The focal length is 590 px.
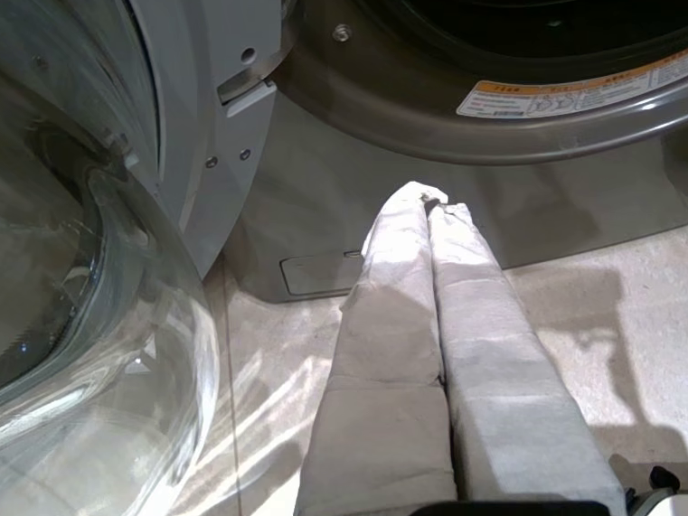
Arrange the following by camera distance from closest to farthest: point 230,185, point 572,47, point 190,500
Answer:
point 230,185 → point 572,47 → point 190,500

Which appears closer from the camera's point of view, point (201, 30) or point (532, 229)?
point (201, 30)

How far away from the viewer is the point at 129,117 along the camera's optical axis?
0.870ft

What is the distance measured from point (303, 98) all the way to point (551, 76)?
8.48 inches

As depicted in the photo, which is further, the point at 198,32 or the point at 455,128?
the point at 455,128

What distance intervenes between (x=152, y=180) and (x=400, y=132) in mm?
237

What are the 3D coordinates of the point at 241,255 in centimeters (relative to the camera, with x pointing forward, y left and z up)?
(63.4, 10.9, 0.4)

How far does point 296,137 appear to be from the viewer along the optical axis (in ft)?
1.47

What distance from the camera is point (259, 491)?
2.221 feet

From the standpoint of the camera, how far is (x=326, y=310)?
2.530ft

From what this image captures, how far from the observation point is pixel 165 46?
0.806ft

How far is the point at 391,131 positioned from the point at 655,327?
517 millimetres

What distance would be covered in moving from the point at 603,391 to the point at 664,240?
232 millimetres

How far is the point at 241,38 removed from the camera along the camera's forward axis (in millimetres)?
275

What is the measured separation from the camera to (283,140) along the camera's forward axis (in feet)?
1.47

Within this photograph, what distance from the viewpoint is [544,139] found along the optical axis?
51.9cm

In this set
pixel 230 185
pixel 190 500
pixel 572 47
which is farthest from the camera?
pixel 190 500

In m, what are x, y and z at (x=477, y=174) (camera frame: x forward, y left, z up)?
(0.531, -0.121, 0.076)

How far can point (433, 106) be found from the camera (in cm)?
48.3

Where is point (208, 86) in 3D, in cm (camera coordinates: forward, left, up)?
(28.0, 6.4, 8.1)

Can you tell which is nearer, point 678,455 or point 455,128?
point 455,128

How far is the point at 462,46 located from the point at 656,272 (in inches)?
20.85

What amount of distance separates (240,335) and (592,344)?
458 millimetres
